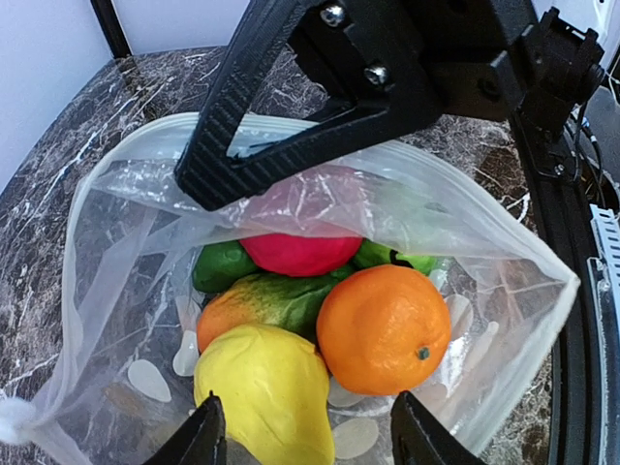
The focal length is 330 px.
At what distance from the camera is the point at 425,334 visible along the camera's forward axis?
0.142 meters

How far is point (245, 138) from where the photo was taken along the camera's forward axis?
0.095 m

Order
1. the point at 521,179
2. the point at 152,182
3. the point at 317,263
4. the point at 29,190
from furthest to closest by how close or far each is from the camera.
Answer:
the point at 29,190
the point at 521,179
the point at 317,263
the point at 152,182

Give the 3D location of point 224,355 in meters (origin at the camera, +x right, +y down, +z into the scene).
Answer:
(-0.034, 0.053, 0.137)

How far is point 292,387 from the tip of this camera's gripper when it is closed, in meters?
0.043

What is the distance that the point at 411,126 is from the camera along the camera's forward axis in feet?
0.309

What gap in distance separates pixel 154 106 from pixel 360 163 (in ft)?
1.363

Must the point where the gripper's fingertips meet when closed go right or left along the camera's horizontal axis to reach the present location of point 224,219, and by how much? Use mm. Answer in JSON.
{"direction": "left", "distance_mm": 26}

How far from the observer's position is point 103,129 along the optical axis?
403 millimetres

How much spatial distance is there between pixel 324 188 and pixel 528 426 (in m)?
0.239

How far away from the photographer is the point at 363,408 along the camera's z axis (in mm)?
198

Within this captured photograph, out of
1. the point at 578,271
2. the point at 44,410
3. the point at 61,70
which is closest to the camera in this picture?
the point at 44,410

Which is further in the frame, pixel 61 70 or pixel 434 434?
pixel 61 70

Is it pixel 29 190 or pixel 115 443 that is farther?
pixel 29 190

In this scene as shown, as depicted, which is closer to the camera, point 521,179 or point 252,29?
point 252,29

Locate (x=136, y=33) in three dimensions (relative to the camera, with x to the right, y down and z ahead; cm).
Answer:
(-35.9, -43.5, 56.8)

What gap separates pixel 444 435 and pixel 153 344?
22.9cm

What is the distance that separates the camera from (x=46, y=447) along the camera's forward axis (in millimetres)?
185

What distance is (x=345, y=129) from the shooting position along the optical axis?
9.2 cm

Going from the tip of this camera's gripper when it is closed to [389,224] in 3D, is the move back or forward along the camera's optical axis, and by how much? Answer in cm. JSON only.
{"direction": "forward", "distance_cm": 2.2}

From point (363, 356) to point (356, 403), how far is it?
0.273 ft

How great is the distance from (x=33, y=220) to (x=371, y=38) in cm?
43.7

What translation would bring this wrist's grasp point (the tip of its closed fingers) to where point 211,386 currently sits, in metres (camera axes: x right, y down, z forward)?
(-0.042, 0.013, 0.041)

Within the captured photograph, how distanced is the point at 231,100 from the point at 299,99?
0.335m

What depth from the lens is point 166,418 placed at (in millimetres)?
204

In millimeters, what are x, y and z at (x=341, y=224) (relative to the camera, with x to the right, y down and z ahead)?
(14, -3, 114)

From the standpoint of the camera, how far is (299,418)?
12.7 cm
